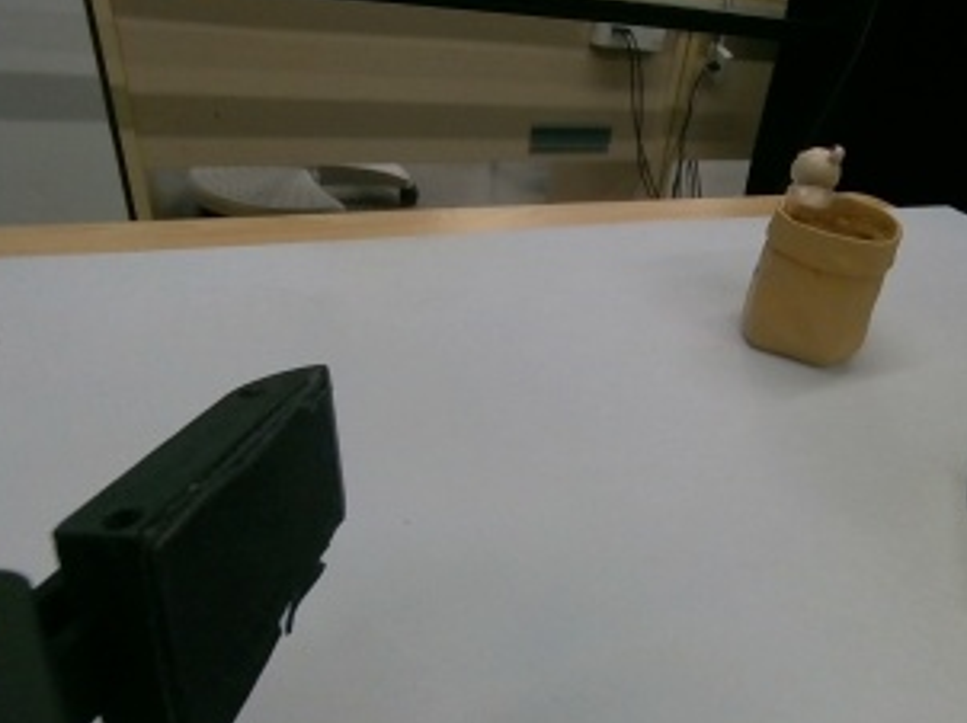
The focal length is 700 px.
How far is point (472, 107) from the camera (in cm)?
145.2
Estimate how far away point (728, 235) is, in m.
0.537
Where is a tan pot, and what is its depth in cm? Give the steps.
Pixel: (830, 247)
Edges: (762, 256), (878, 292)
Span in the image = √((878 − 762)² + (292 − 256)²) = 121 px
Physical span ≈ 6.1 cm
Distance = focal length × physical span / span in the image = 700 × 6.1 / 121 = 35.3 cm
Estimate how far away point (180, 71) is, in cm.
117.4
